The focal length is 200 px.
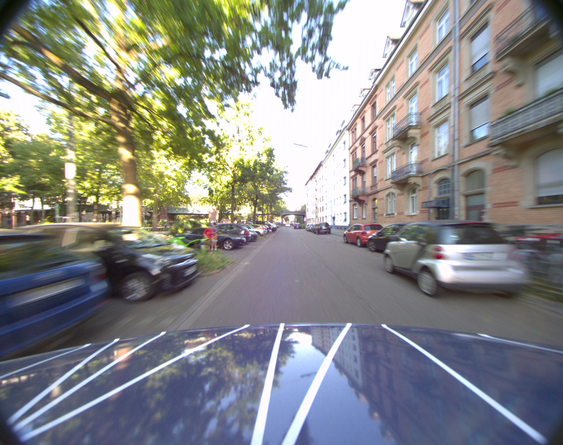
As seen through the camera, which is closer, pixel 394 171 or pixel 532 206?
pixel 532 206

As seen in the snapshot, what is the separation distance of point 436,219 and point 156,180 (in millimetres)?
21795

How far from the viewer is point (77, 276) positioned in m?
2.41

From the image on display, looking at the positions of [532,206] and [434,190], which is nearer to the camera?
[532,206]

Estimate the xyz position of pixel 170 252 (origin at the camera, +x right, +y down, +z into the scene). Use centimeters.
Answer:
(-272, 66, 478)

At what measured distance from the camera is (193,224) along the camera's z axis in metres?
23.2

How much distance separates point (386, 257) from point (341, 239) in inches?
504

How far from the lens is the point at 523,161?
8270 mm

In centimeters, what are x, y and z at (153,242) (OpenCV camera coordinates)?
(-323, 46, 497)

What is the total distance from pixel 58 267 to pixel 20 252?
35cm

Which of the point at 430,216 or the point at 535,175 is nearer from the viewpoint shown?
the point at 535,175

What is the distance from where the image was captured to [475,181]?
11.1 meters

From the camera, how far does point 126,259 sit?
3.70 m

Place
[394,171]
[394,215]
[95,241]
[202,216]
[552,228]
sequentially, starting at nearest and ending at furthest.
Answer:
[95,241] → [552,228] → [394,171] → [394,215] → [202,216]

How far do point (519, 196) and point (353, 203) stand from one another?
21.0 m

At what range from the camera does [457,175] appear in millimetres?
11245

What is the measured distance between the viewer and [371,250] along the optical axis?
32.4 ft

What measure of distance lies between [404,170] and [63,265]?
64.8 feet

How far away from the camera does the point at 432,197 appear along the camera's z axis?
13372mm

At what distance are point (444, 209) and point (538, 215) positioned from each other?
16.2ft

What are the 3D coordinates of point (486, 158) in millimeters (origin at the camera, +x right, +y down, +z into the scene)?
(10032, -3259, 9745)

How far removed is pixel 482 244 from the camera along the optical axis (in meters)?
3.68

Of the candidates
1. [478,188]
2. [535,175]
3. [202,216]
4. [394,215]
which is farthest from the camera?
[202,216]
